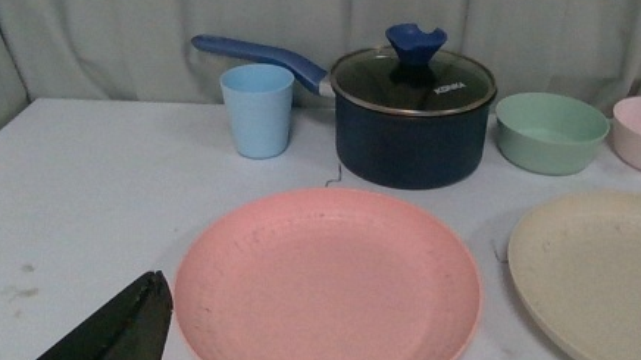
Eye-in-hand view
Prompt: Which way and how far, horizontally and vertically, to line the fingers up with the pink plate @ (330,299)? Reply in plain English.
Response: 1.9 cm to the left and 25.3 cm down to line up with the pink plate.

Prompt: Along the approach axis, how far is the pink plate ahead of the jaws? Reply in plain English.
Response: About 25.9 cm, forward only.

